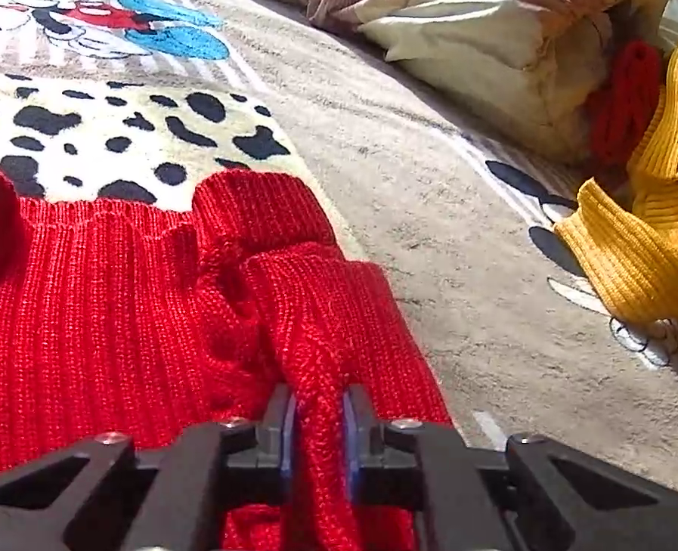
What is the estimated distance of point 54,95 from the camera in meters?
0.319

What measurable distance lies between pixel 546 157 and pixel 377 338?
0.473 metres

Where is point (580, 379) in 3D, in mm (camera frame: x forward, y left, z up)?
(303, -141, -60)

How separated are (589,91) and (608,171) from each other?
9.2 cm

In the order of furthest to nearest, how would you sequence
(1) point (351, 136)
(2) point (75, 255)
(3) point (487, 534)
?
(1) point (351, 136) > (2) point (75, 255) > (3) point (487, 534)

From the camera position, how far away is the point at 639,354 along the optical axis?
35.2 centimetres

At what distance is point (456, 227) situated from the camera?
38.0cm

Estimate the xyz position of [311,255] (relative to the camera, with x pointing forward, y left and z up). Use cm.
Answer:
(22.5, 1.1, 0.8)

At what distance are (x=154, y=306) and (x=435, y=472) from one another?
0.493 ft

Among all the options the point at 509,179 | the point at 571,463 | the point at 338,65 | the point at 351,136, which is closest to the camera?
the point at 571,463

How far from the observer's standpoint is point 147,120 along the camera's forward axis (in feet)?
1.102

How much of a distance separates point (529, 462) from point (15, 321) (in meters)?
0.169

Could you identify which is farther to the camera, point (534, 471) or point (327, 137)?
point (327, 137)

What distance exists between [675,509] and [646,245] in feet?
1.162

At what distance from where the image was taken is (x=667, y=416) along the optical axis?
30.8 centimetres

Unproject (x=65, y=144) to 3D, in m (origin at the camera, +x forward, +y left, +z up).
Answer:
(0.284, 0.153, 0.073)

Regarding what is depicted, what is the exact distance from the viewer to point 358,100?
49.5cm

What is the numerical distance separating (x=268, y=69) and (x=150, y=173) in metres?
0.228

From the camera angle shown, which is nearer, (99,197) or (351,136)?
(99,197)

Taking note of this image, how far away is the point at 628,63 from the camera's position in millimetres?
522

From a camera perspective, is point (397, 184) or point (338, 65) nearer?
point (397, 184)

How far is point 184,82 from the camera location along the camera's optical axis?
0.392 m

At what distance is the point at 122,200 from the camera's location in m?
0.253
